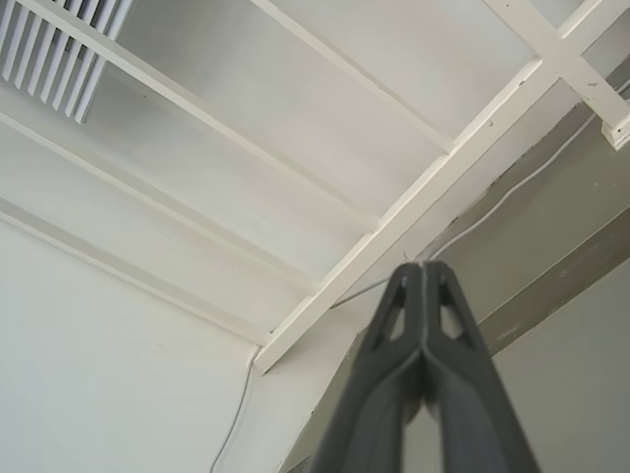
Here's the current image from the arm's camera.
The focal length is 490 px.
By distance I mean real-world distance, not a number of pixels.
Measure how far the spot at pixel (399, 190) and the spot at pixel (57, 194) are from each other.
64.7cm.

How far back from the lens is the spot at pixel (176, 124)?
103.0cm.

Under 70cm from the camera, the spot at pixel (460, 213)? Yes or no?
No.

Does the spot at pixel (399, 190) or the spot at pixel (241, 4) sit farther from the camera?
The spot at pixel (399, 190).

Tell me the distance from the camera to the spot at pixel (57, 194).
97.8cm.

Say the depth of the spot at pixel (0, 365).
94.7cm.

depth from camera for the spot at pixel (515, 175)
87.1cm.

